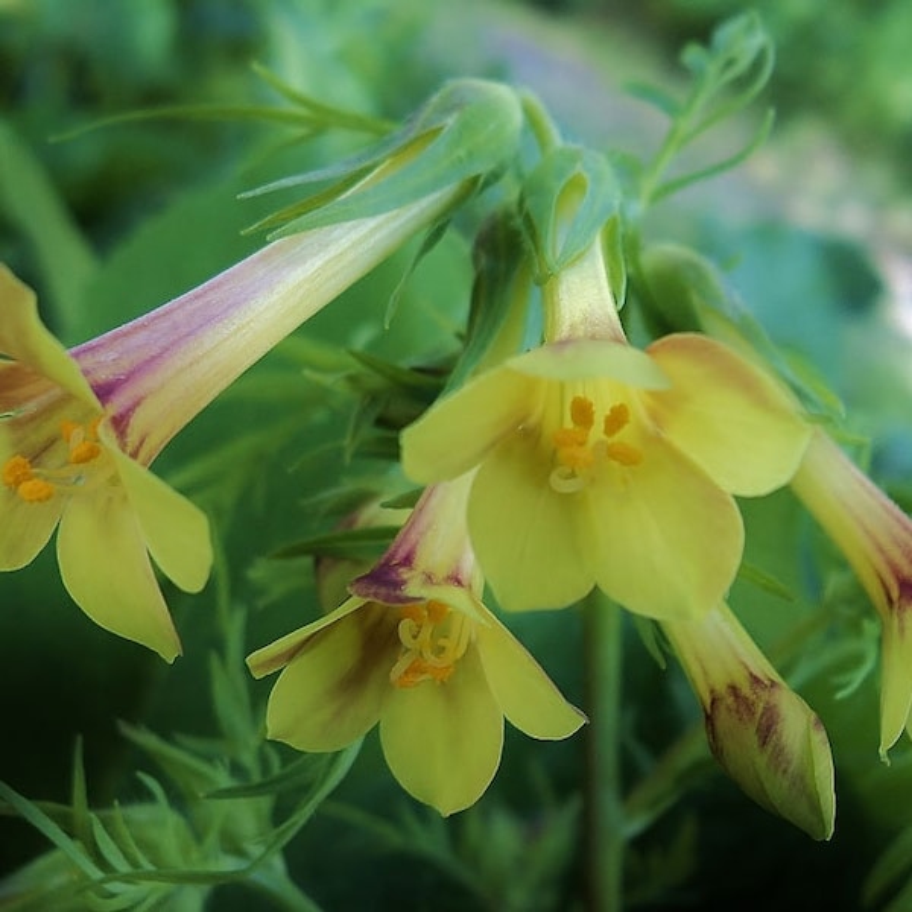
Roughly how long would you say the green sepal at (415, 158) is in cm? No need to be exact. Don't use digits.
Two centimetres
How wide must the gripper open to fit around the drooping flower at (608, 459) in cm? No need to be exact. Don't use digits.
Two centimetres
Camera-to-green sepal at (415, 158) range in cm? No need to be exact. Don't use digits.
Thirteen centimetres
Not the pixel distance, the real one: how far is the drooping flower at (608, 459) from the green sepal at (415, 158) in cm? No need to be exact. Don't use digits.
Three centimetres
